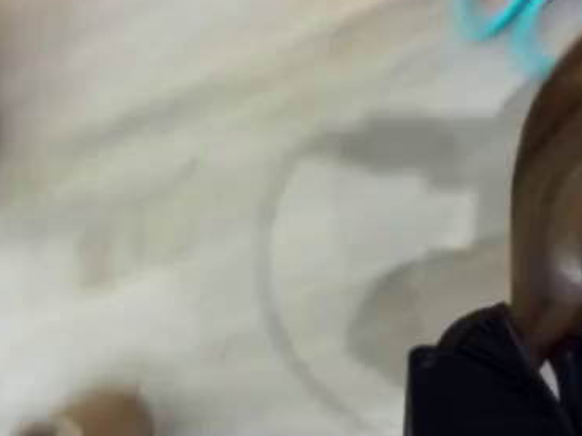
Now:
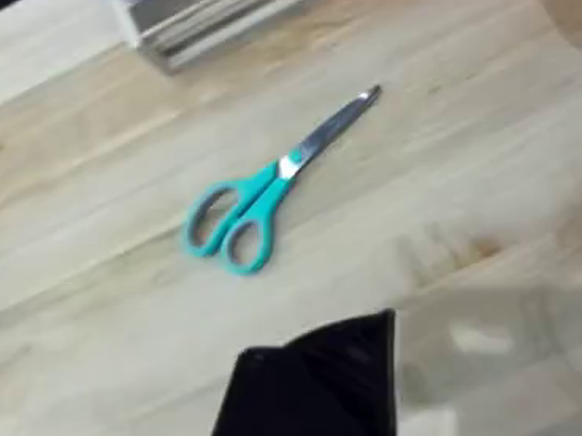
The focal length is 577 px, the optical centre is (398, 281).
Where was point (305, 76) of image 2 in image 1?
out of view
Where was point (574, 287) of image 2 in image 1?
out of view
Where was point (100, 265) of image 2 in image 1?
[303, 49]
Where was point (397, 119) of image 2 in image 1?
out of view
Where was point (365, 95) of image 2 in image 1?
out of view
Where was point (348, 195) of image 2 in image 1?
out of view
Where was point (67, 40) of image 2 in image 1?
out of view
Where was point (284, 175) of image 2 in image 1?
out of view
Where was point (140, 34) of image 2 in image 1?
out of view
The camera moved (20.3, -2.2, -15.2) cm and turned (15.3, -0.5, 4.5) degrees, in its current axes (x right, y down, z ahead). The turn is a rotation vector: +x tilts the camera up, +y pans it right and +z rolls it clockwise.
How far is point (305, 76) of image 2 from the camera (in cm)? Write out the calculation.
Match in image 1: out of view, so can't triangulate
Depth ≈ 49.4 cm
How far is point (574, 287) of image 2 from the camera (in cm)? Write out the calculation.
Match in image 1: out of view, so can't triangulate
Depth ≈ 44.5 cm
